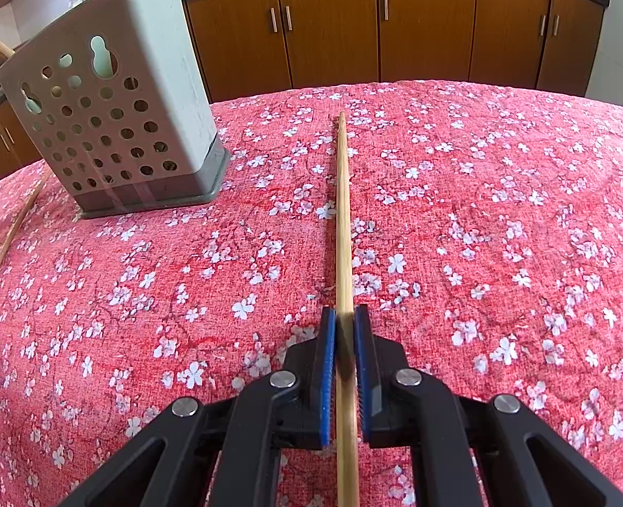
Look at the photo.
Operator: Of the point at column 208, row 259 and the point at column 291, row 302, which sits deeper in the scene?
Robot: the point at column 208, row 259
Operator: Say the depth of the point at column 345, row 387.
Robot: roughly 11.0cm
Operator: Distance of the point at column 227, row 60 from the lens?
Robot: roughly 112.2cm
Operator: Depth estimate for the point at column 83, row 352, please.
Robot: roughly 13.4cm
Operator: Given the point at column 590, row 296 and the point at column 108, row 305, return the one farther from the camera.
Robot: the point at column 108, row 305
